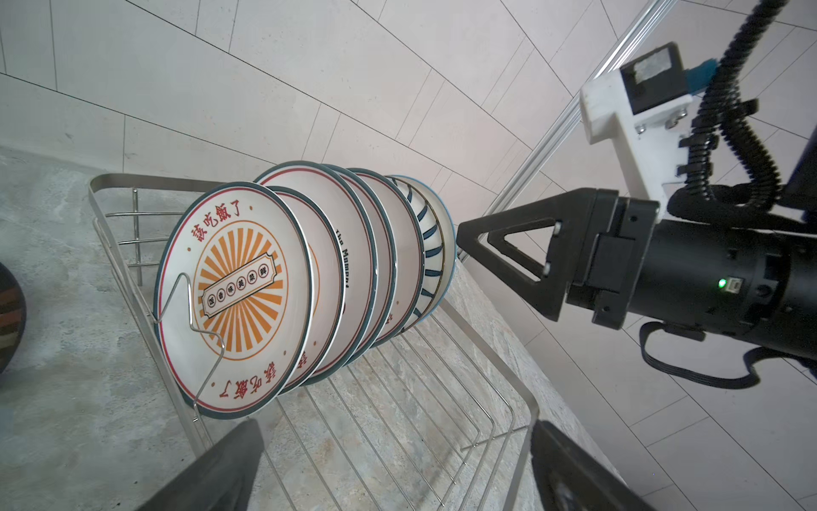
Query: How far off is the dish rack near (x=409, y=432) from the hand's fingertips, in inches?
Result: Around 11.8 in.
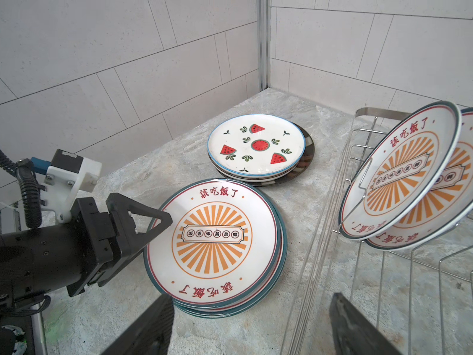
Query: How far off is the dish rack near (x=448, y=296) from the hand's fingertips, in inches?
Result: Around 12.3 in.
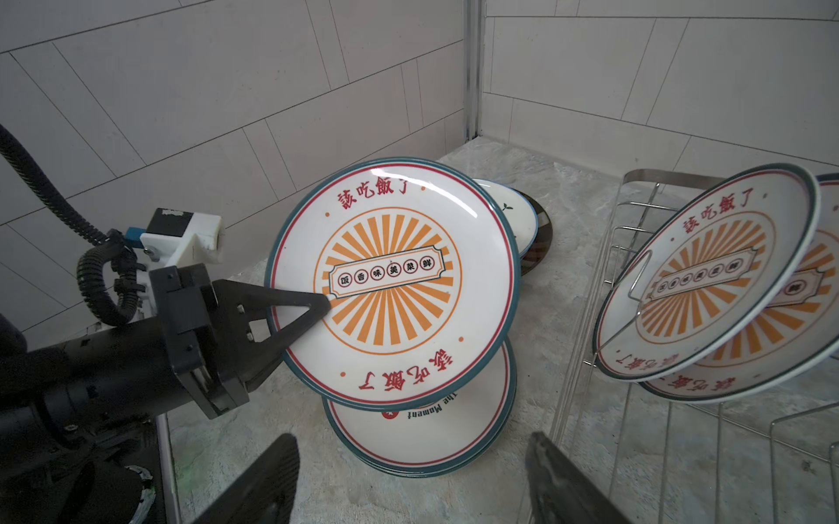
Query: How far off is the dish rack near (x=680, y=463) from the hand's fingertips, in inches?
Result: Around 11.4 in.
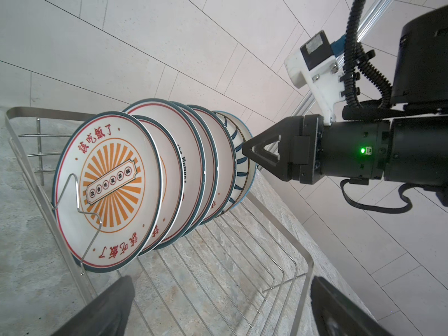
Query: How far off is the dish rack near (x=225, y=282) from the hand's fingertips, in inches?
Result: Around 11.2 in.
